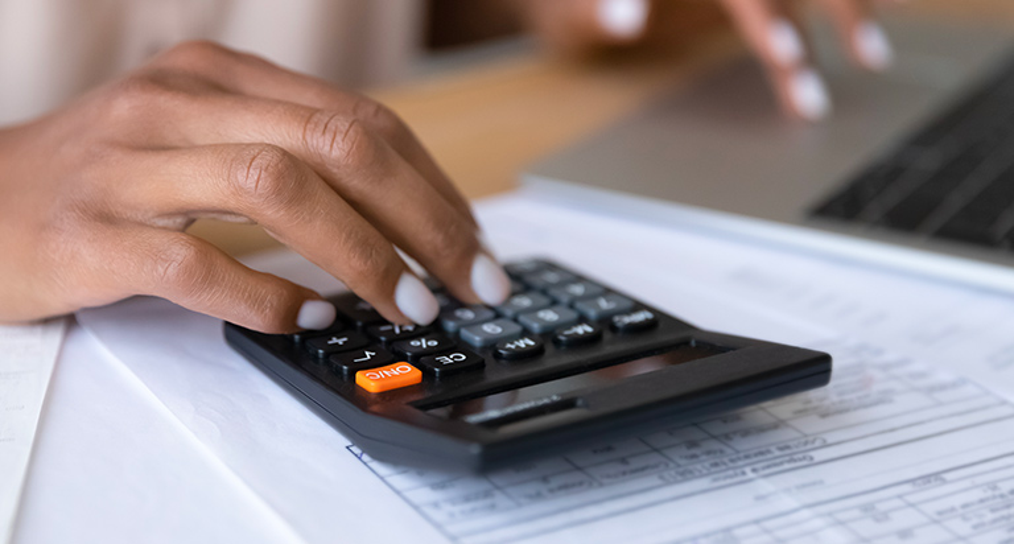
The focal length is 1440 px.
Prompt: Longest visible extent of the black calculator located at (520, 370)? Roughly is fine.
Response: approximately 14 cm

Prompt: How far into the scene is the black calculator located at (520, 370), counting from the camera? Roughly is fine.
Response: approximately 35 cm

